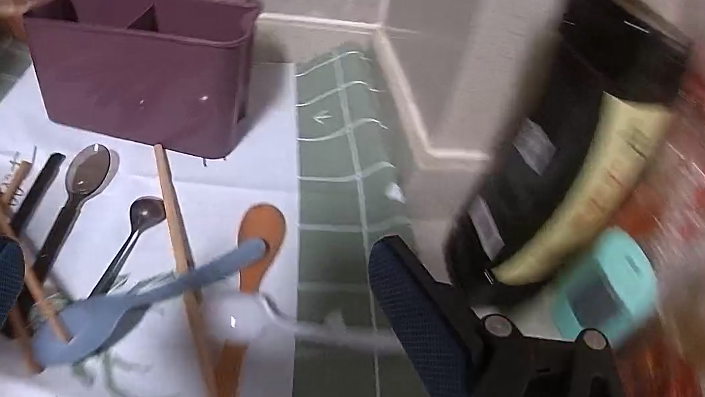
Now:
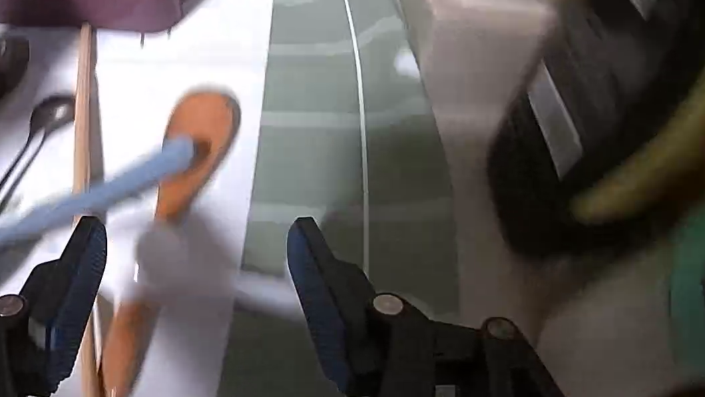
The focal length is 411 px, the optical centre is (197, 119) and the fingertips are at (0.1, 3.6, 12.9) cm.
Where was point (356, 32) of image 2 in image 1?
[360, 170]
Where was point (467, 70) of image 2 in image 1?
[432, 195]
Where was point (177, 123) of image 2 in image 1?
[248, 229]
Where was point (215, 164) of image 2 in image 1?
[273, 256]
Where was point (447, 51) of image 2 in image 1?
[420, 185]
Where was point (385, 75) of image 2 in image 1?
[379, 200]
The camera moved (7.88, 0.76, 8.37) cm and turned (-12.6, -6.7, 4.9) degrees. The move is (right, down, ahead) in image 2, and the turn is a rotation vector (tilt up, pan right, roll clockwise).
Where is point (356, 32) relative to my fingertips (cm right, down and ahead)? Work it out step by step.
In image 1: (360, 170)
Lens distortion: too large to triangulate
Depth by eye ≈ 20.5 cm
Right of the camera ≈ 8.5 cm
Down from the camera ≈ -4.6 cm
Offset = (right, down, depth) − fingertips = (8.5, -4.6, 20.5) − (0.1, 3.6, 12.9) = (8.4, -8.2, 7.6) cm
Between the fingers? no
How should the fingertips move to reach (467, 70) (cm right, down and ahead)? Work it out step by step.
In image 1: (432, 195)
Lens distortion: too large to triangulate
Depth by eye ≈ 16.2 cm
Right of the camera ≈ 12.7 cm
Down from the camera ≈ -2.3 cm
Offset = (right, down, depth) − fingertips = (12.7, -2.3, 16.2) − (0.1, 3.6, 12.9) = (12.6, -5.9, 3.3) cm
Between the fingers? no
